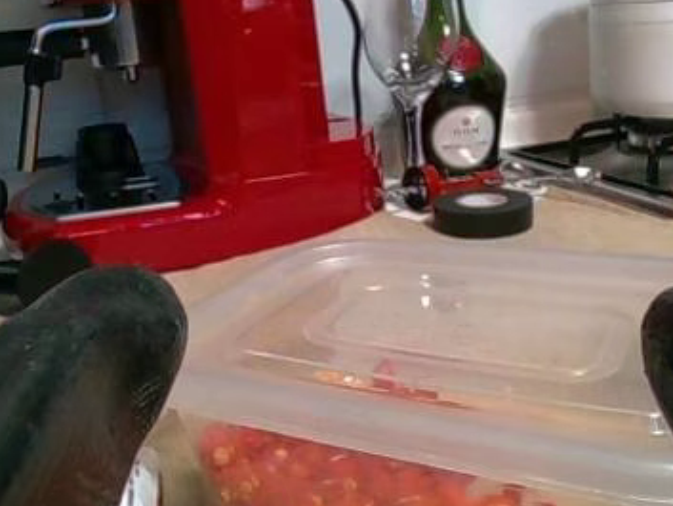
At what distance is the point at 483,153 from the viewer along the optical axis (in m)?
0.693

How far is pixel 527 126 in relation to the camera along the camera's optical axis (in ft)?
2.756

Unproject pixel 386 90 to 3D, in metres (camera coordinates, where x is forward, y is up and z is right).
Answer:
(0.669, 0.141, 0.043)

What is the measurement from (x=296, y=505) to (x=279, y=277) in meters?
0.097

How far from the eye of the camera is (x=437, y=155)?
0.688 meters

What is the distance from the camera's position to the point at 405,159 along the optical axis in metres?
0.691

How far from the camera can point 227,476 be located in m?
0.233

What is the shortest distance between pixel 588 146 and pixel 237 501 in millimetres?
578

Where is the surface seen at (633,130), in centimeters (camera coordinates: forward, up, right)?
(70.1, 11.2, 27.4)

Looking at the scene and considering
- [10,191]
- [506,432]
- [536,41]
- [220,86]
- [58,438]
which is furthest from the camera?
[536,41]

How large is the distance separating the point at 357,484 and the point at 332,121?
0.465 meters

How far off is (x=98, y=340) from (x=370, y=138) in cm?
52.2

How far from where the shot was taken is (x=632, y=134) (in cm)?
70.2

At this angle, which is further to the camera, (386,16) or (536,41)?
(536,41)

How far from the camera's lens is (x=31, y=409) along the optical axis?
6.6cm

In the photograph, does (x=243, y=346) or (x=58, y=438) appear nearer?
(x=58, y=438)

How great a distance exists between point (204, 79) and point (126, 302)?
0.445 m

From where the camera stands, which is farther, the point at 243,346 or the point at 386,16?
the point at 386,16

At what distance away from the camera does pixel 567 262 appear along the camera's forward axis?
0.304 meters

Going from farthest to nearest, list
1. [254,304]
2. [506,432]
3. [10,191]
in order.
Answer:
[10,191] → [254,304] → [506,432]

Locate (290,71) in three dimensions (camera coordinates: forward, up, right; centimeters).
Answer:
(52.5, 12.3, -3.1)

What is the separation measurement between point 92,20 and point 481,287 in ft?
1.141

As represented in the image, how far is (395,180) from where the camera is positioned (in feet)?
2.292
